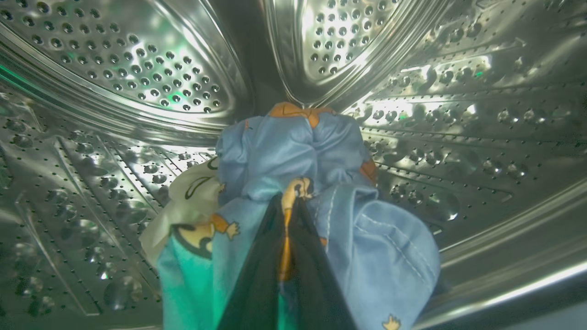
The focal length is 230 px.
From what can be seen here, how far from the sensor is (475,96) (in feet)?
0.64

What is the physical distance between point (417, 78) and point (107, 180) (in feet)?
1.08

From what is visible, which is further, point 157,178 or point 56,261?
point 157,178

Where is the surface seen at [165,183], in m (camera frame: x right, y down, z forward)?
(-0.136, 0.024, 0.237)

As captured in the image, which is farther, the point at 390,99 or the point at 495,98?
the point at 390,99

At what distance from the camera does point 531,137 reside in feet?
0.53

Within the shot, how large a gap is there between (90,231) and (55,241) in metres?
0.02

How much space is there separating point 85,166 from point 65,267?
3.67 inches

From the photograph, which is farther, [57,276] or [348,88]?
[348,88]

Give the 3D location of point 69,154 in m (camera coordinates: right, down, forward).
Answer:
(-0.213, -0.006, 0.207)

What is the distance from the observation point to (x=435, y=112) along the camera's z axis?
217 mm

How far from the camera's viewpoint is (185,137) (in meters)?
0.26

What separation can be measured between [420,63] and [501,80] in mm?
74

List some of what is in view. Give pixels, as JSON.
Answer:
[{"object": "clothes", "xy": [297, 146]}, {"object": "washing machine", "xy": [137, 68]}]

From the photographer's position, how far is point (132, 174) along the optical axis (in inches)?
9.06

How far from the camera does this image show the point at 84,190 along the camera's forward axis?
200 mm

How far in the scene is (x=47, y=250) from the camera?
161mm

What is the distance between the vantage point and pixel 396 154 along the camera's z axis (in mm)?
232
